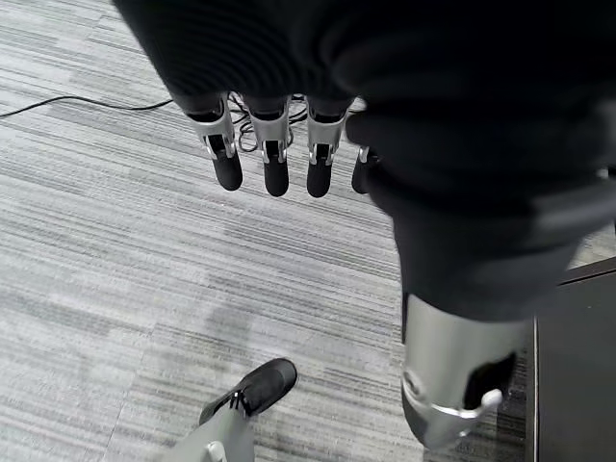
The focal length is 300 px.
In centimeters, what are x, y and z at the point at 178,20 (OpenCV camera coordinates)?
(-2.8, -4.6, 6.2)

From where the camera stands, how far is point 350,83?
62 mm

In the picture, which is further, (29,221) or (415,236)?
(29,221)

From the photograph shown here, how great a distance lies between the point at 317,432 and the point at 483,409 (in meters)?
0.533

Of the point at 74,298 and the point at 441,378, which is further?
the point at 74,298

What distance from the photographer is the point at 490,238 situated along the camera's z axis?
0.206 ft

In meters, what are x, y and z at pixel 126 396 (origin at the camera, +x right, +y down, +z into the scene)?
(-0.322, 0.253, 0.519)

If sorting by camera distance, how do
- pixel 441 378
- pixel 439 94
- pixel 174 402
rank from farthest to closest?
1. pixel 174 402
2. pixel 441 378
3. pixel 439 94

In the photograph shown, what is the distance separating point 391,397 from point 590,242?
63.0 cm

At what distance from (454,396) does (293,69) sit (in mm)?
101

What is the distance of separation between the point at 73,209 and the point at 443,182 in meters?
0.774

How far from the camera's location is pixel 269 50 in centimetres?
6.5

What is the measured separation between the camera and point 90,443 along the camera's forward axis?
0.490 meters

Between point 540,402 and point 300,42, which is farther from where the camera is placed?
point 540,402

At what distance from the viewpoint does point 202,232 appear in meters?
0.637

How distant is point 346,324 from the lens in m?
0.606

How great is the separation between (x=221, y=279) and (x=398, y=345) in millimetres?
379

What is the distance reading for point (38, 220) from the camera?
2.008 feet

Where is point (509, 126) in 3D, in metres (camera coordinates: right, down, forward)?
(0.032, -0.020, 0.050)

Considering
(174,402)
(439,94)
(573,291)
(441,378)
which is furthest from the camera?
(174,402)

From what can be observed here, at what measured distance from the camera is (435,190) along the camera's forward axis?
6.5 centimetres

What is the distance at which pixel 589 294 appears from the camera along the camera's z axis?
0.372 metres

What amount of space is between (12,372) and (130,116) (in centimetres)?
56.3
